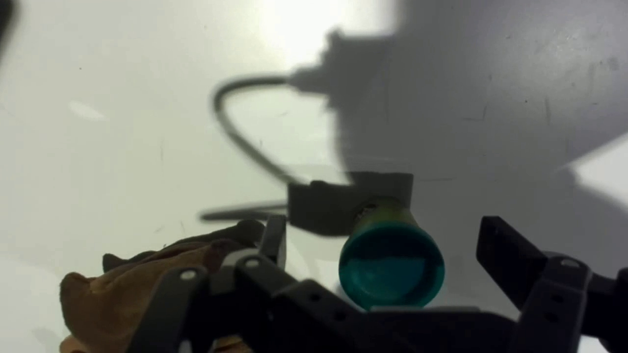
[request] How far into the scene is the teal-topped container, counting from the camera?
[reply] 17.9 centimeters
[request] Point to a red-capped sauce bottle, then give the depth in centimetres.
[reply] no red-capped sauce bottle visible
